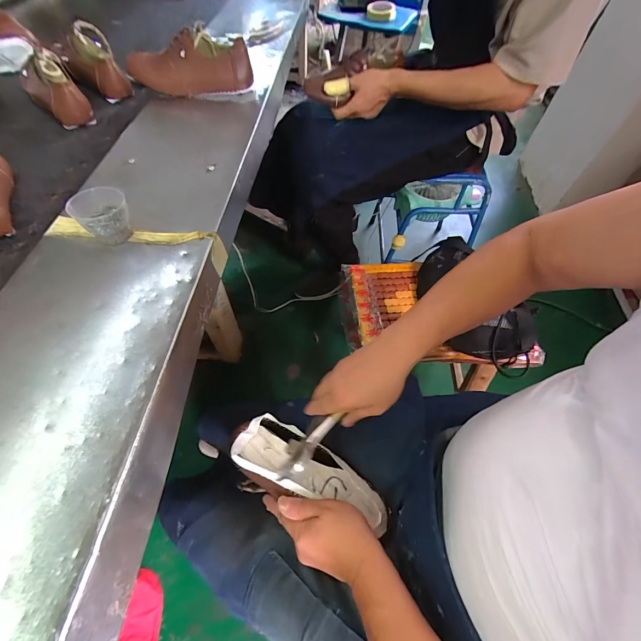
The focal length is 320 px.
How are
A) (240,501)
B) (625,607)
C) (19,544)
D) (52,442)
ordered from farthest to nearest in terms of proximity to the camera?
(240,501), (52,442), (19,544), (625,607)

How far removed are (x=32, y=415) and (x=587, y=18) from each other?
0.914 m

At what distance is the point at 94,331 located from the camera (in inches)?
14.06

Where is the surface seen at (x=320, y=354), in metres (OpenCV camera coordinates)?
(-0.001, 0.114, 1.086)

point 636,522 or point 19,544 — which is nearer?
point 636,522

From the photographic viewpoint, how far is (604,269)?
29.3cm

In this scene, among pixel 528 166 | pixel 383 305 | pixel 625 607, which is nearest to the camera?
pixel 625 607

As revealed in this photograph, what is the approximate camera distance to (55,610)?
0.775 feet

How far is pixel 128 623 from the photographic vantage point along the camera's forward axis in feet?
2.316

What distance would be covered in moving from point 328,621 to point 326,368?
743 millimetres

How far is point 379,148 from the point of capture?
733 millimetres

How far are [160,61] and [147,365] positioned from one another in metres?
0.602

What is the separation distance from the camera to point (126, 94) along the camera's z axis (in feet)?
2.257

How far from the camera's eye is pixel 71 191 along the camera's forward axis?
522mm

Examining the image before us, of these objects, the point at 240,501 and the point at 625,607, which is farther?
the point at 240,501

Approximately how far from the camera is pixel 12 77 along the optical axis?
758 mm

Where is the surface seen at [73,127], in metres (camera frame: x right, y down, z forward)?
(-0.483, -0.376, 0.625)

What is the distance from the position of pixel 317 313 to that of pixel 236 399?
15.73 inches

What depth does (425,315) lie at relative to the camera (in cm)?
37.0

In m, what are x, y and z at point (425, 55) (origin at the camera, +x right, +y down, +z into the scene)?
(0.253, -0.639, 0.772)

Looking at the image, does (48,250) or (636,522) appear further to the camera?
(48,250)

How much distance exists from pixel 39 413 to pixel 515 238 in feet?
1.753

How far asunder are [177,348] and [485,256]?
14.61 inches
